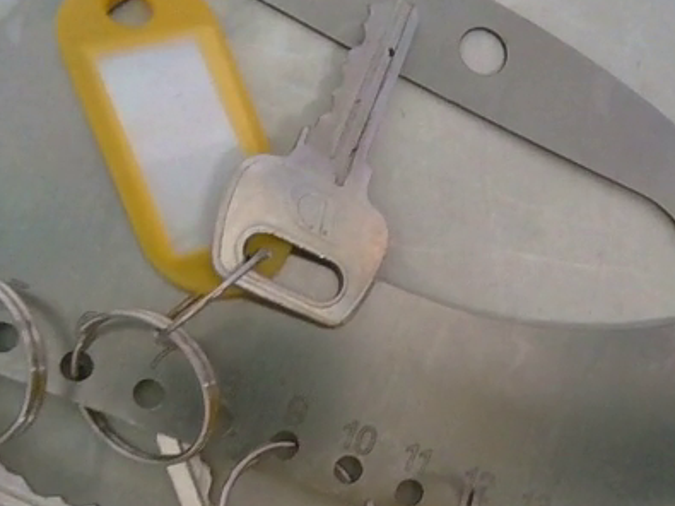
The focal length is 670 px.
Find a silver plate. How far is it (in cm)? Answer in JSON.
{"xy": [609, 438], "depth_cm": 11.4}
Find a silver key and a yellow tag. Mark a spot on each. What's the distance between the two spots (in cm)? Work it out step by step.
Silver key: at (306, 197), depth ~ 10.2 cm
Yellow tag: at (158, 82), depth ~ 9.6 cm
Difference in the image plane ~ 2.6 cm
Depth difference = 10.2 - 9.6 = 0.6 cm
Distance = sqrt(difference in the image plane**2 + depth difference**2) = sqrt(2.6**2 + 0.6**2) = 2.7 cm
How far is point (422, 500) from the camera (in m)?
0.105
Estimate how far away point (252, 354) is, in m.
0.100
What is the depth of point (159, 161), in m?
0.095
